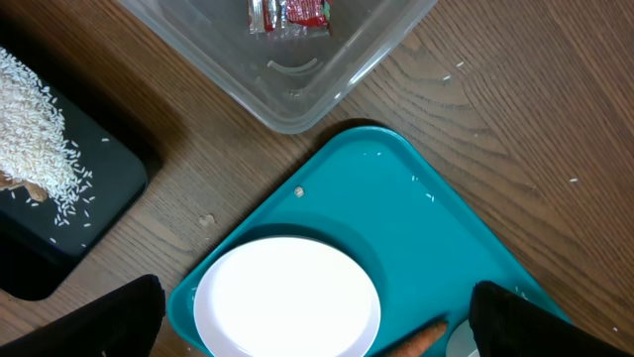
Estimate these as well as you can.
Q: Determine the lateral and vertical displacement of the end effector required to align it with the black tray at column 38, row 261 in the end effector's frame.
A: The alignment correction needed for the black tray at column 38, row 261 in gripper coordinates is 27.6 cm left and 13.9 cm down.
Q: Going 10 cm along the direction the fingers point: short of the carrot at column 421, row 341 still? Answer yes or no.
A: yes
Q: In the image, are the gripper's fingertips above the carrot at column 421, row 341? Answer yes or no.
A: Yes.
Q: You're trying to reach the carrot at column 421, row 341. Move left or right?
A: Easy: right.
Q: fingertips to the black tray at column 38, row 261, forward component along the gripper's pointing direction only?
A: 17.6 cm along the approach axis.
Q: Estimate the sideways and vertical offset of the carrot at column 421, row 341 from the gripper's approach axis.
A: To line the gripper up with the carrot at column 421, row 341 in its own frame, it should move 11.1 cm right and 23.4 cm down.
